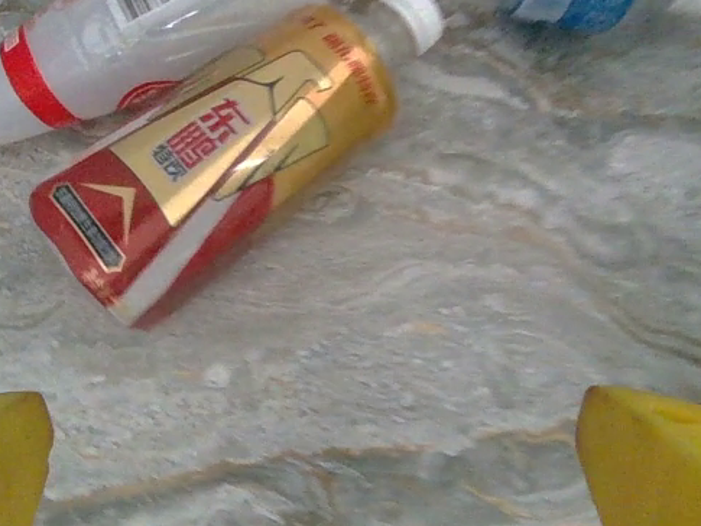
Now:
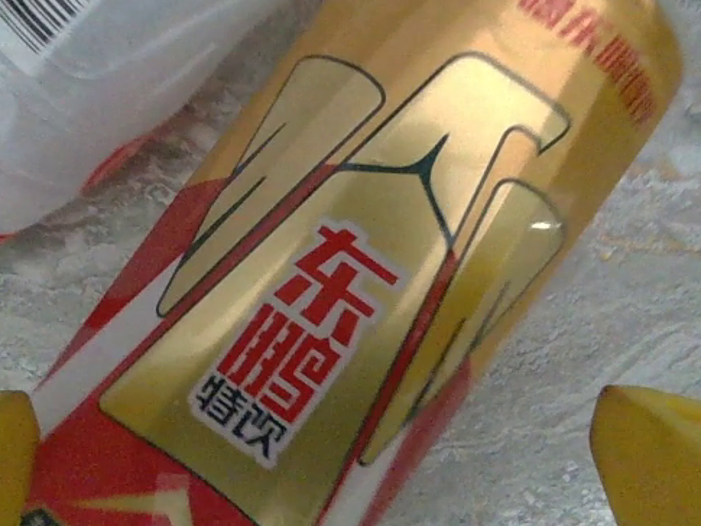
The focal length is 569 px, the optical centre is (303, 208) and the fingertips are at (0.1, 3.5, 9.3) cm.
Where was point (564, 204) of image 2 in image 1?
[328, 120]
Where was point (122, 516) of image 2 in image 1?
[102, 193]
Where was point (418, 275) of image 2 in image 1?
[258, 124]
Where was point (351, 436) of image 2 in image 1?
[212, 182]
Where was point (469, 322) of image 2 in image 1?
[275, 153]
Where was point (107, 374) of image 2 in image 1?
[117, 139]
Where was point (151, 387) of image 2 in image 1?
[134, 145]
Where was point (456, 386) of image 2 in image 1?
[265, 186]
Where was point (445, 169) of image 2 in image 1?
[280, 88]
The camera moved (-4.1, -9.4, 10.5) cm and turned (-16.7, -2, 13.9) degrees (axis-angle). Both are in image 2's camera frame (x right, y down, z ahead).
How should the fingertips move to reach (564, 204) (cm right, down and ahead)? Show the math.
Match in image 1: (328, 120)
Lens distortion: small
Without the rotation = (328, 120) rotated by (16.7, 2, -13.9) degrees = (306, -68)
Parallax in y = -68 - 204 = -272 px
Pixels from centre = -68 - 208 = -276 px
Depth = (focal length * move down - pixels from centre * move ahead) / parallax = (569 * (-9.4) - (-276) * 10.5) / (-272) = (-5348.6 - (-2898)) / (-272) = -2450.6 / (-272) = 9.0 cm
Right of the camera = (x - centre x) * depth / focal length = (564 - 303) * 9.0 / 569 = 4.1 cm
Down from the camera = (y - centre y) * depth / focal length = (204 - 208) * 9.0 / 569 = -0.1 cm
From the fingertips = (right, down, depth) - fingertips = (4.1, -0.1, 9.0) - (0.1, 3.5, 9.3) = (4.0, -3.6, -0.3) cm
Would the fingertips close on that exact spot? no
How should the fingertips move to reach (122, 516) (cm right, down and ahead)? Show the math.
Match in image 1: (102, 193)
Lens distortion: small
Without the rotation = (102, 193) rotated by (16.7, 2, -13.9) degrees = (99, 73)
Parallax in y = 73 - 516 = -443 px
Pixels from centre = 73 - 208 = -135 px
Depth = (focal length * move down - pixels from centre * move ahead) / parallax = (569 * (-9.4) - (-135) * 10.5) / (-443) = (-5348.6 - (-1417.5)) / (-443) = -3931.1 / (-443) = 8.9 cm
Right of the camera = (x - centre x) * depth / focal length = (122 - 303) * 8.9 / 569 = -2.8 cm
Down from the camera = (y - centre y) * depth / focal length = (516 - 208) * 8.9 / 569 = 4.8 cm
From the fingertips = (right, down, depth) - fingertips = (-2.8, 4.8, 8.9) - (0.1, 3.5, 9.3) = (-2.9, 1.3, -0.4) cm
Would the fingertips close on that exact spot? maybe
